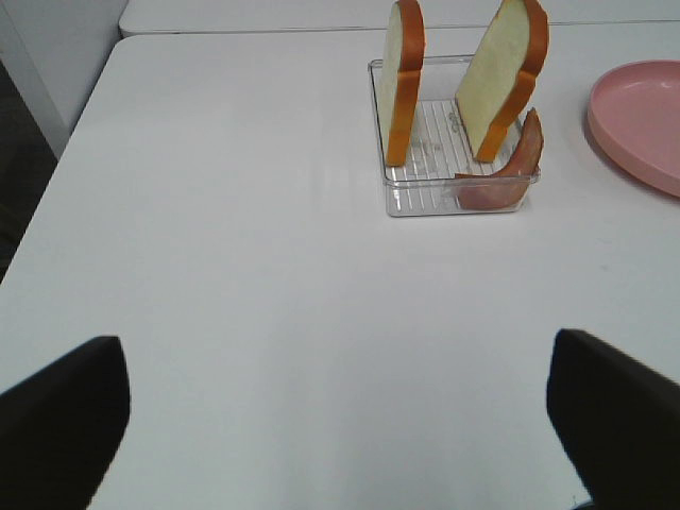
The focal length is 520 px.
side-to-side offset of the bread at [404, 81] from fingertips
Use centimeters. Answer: Right: 6.3 cm
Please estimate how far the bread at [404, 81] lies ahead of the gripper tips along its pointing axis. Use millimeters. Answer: 367 mm
